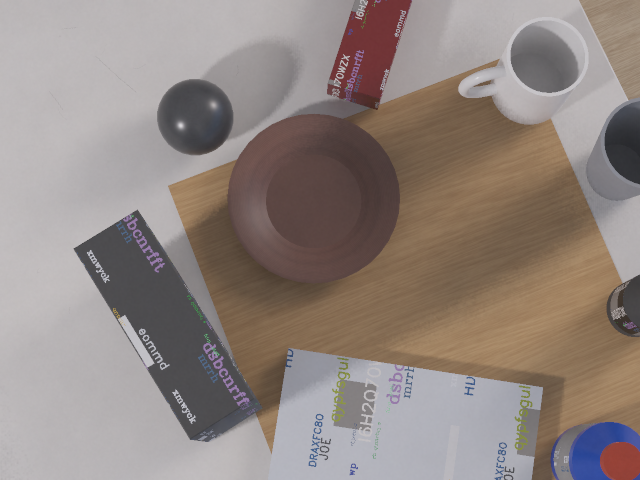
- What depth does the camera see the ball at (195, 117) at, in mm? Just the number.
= 1119
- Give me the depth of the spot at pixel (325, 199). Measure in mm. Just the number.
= 1172
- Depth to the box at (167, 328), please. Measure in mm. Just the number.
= 953
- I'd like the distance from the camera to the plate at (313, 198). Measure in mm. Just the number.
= 1172
